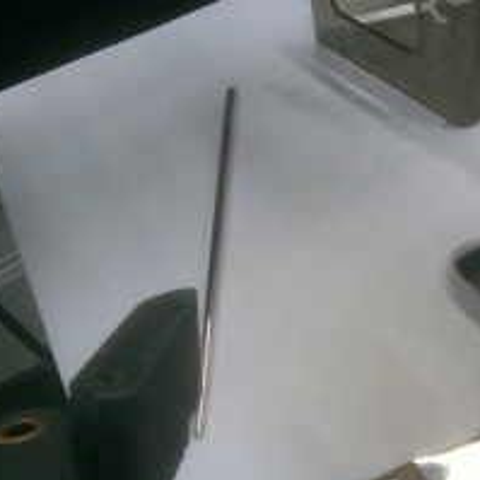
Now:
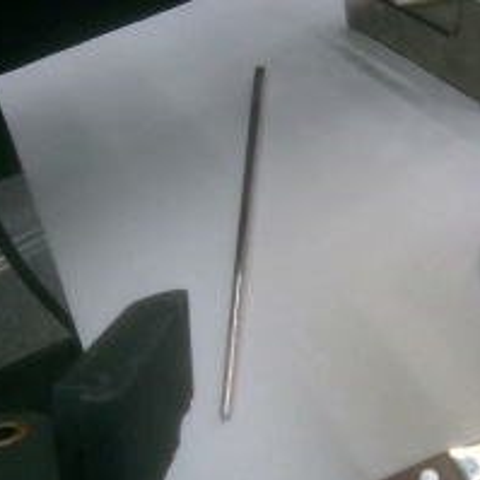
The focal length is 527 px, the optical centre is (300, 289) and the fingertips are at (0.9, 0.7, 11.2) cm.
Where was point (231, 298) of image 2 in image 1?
[204, 317]
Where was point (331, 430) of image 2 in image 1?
[304, 444]
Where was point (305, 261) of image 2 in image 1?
[276, 279]
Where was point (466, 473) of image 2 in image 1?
out of view
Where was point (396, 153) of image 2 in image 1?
[365, 169]
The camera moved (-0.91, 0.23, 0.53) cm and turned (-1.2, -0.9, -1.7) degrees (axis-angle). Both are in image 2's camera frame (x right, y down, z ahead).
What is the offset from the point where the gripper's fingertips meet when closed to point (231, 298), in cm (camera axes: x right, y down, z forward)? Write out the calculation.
Match in image 1: (204, 317)
Lens distortion: small
Without the rotation = (204, 317) rotated by (1.2, 0.9, 1.7) degrees = (212, 303)
Disparity in x = 212 - 231 = -19 px
Pixels from centre = 212 - 300 = -88 px
Depth = (focal length * move right - pixels from centre * move ahead) / disparity = (527 * (-0.91) - (-88) * 0.53) / (-19) = (-479.57 - (-46.64)) / (-19) = -432.93 / (-19) = 22.8 cm
Right of the camera = (x - centre x) * depth / focal length = (231 - 300) * 22.8 / 527 = -3.0 cm
Down from the camera = (y - centre y) * depth / focal length = (298 - 289) * 22.8 / 527 = 0.4 cm
Offset = (right, down, depth) - fingertips = (-3.0, 0.4, 22.8) - (0.9, 0.7, 11.2) = (-3.9, -0.3, 11.6) cm
Between the fingers? no
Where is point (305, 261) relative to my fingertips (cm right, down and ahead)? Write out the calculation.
Match in image 1: (276, 279)
Lens distortion: small
Without the rotation = (276, 279) rotated by (1.2, 0.9, 1.7) degrees = (285, 267)
Disparity in x = 285 - 305 = -20 px
Pixels from centre = 285 - 300 = -15 px
Depth = (focal length * move right - pixels from centre * move ahead) / disparity = (527 * (-0.91) - (-15) * 0.53) / (-20) = (-479.57 - (-7.95)) / (-20) = -471.62 / (-20) = 23.6 cm
Right of the camera = (x - centre x) * depth / focal length = (305 - 300) * 23.6 / 527 = 0.2 cm
Down from the camera = (y - centre y) * depth / focal length = (261 - 289) * 23.6 / 527 = -1.3 cm
Offset = (right, down, depth) - fingertips = (0.2, -1.3, 23.6) - (0.9, 0.7, 11.2) = (-0.7, -2.0, 12.4) cm
Between the fingers? no
